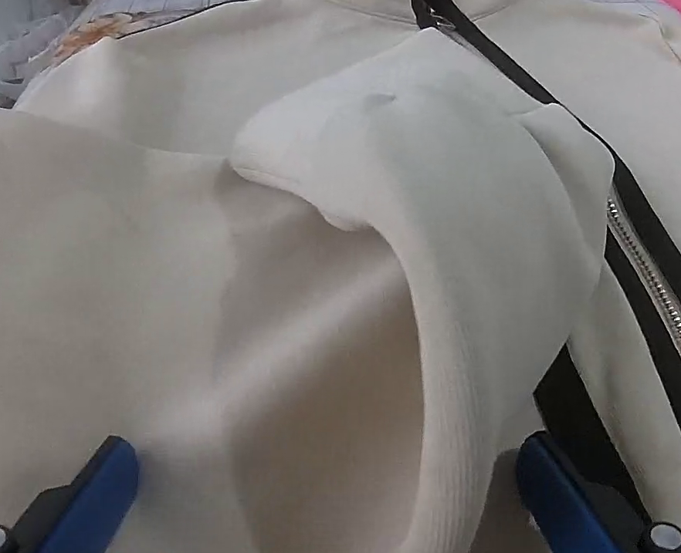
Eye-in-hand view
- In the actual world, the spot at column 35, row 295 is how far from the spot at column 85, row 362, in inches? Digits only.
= 1.1
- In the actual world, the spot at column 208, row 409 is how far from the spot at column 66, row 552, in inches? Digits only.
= 2.0
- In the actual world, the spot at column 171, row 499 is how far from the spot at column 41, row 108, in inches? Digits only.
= 8.2
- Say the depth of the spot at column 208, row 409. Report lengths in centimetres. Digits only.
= 11.1
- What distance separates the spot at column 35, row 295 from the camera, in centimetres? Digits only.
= 12.3
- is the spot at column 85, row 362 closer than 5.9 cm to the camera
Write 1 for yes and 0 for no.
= 0
